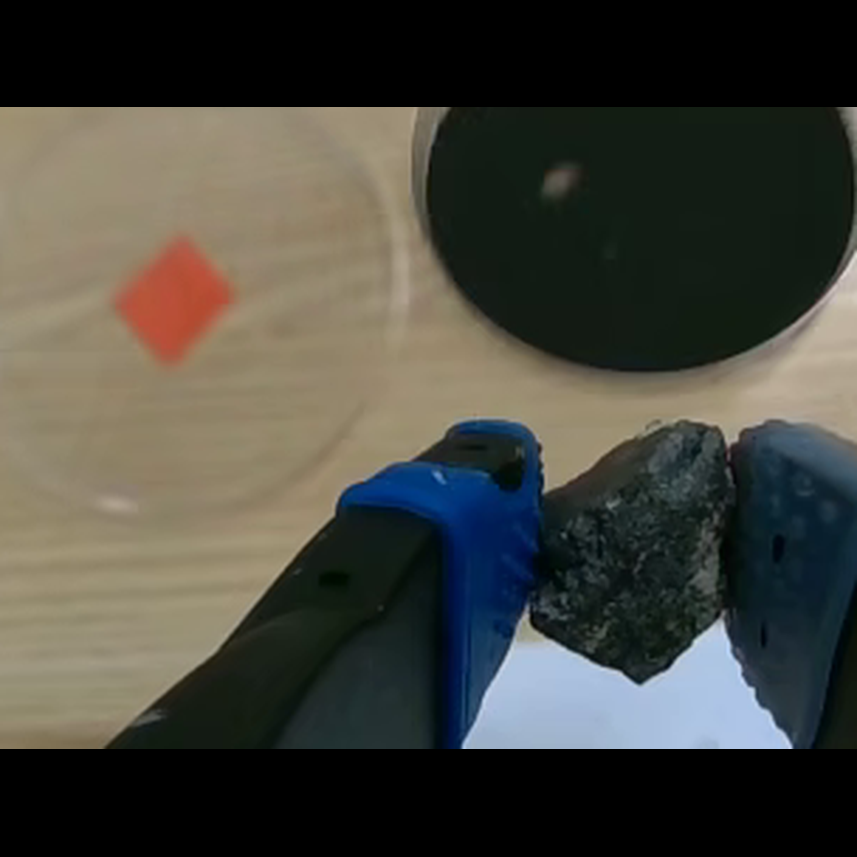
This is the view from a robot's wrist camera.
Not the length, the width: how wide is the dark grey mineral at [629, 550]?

A grasp on the dark grey mineral at [629, 550] requires a jaw opening of about 23 millimetres.

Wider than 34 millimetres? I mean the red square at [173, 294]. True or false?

false

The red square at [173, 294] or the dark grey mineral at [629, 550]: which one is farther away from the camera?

Given the red square at [173, 294] and the dark grey mineral at [629, 550], the farther one from the lens is the red square.

